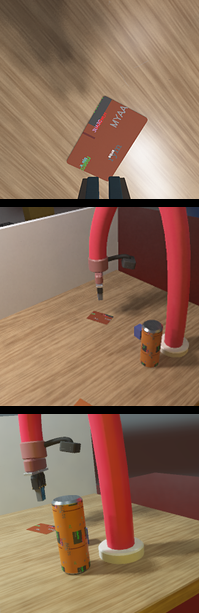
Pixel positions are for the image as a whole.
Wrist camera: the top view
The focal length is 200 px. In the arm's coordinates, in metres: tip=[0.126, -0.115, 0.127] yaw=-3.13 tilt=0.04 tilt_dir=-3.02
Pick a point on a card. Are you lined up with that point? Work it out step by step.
Card: at (106, 139)
Where the gripper would land: (100, 136)
Gap right in the image ≈ 0.007 m
Gap up in the image ≈ -0.004 m
Image right, in the arm's axes = (cos(yaw), sin(yaw)) = (cos(-3.13), sin(-3.13)) = (-1.000, -0.012)
Image up, in the arm's axes = (-sin(yaw), cos(yaw)) = (0.012, -1.000)
Move = gap right * image right + gap up * image up = 0.007 * (-1.000, -0.012) + (-0.004) * (0.012, -1.000) = (-0.007, 0.004) m
New position = tip + move = (0.126, -0.115) + (-0.007, 0.004) = (0.119, -0.111) m
Distance to move = sqrt((-0.007)^2 + 0.004^2) = 0.008 m
Lined up (within 0.02 m)? 0.008 < 0.02, so yes
